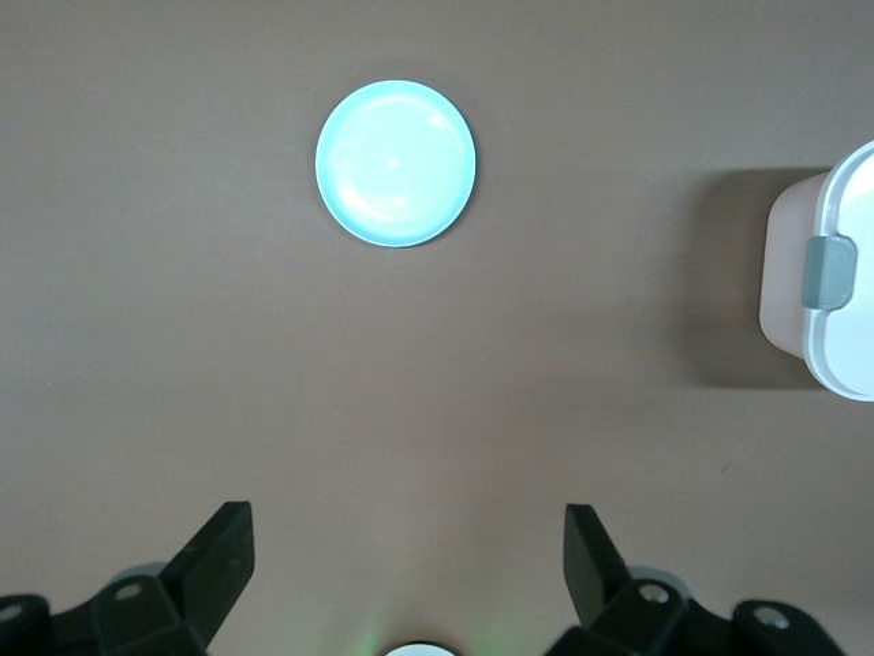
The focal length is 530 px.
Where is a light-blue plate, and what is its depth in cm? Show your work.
Location: (398, 164)
Edges: (395, 81), (395, 246)
Size in pixels = 246 - 81 = 165 px
Actual size ~ 18.5 cm
Depth = focal length * actual size / size in pixels = 530 * 18.5 / 165 = 59.4 cm
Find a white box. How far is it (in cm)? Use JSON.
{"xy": [833, 330], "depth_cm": 47.6}
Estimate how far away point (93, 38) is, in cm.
62.0
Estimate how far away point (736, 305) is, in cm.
62.8
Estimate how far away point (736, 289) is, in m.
0.625
